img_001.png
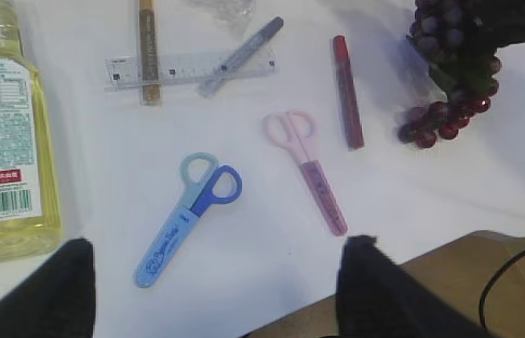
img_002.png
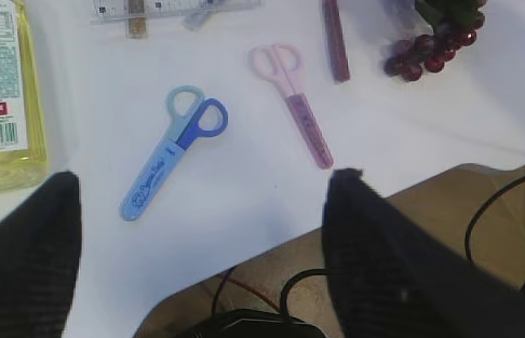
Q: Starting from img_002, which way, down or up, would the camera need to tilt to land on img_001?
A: up
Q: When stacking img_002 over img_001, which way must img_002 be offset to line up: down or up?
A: down
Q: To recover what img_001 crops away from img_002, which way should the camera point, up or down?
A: down
